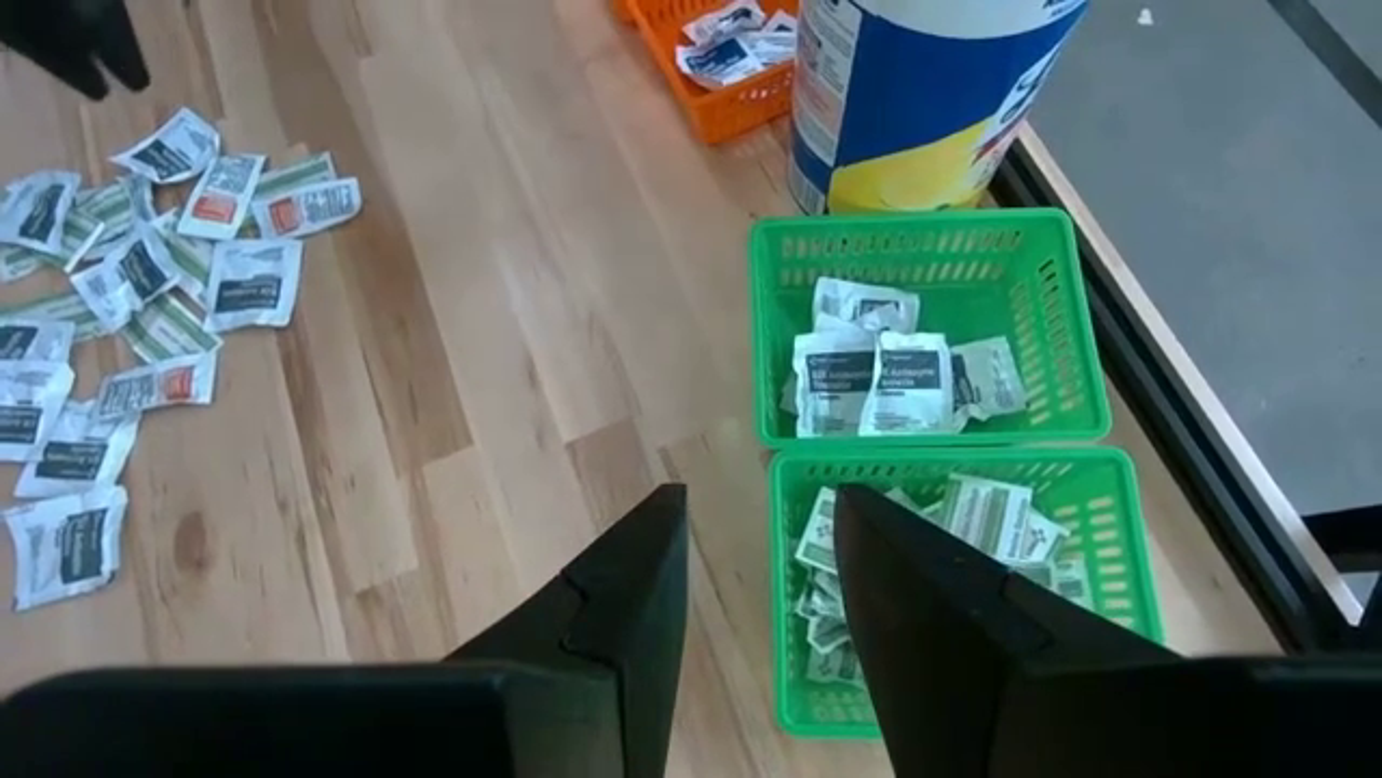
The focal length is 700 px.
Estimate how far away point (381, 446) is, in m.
0.368
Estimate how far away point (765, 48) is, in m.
0.426
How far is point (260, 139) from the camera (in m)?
0.433
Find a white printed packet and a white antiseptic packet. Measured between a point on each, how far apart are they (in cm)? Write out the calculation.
White printed packet: pixel (65, 528), depth ≈ 35.8 cm
White antiseptic packet: pixel (255, 266), depth ≈ 40.1 cm
Difference in the image plane ≈ 16.0 cm
Depth difference = 40.1 - 35.8 = 4.3 cm
Distance = √(difference in the image plane² + depth difference²) = √(16.0² + 4.3²) = 16.6 cm
